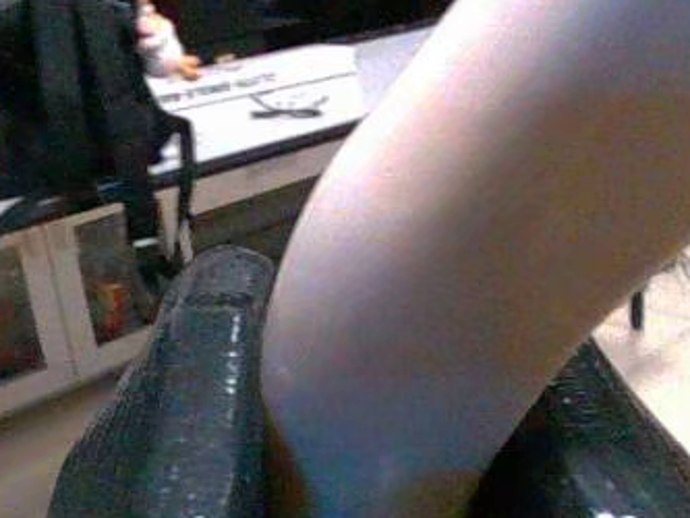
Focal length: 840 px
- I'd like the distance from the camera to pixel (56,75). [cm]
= 88.4
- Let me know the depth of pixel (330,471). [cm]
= 6.5
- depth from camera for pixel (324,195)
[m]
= 0.060
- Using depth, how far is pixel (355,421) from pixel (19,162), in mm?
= 981
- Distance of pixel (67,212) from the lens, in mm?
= 970
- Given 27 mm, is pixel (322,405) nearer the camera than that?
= No
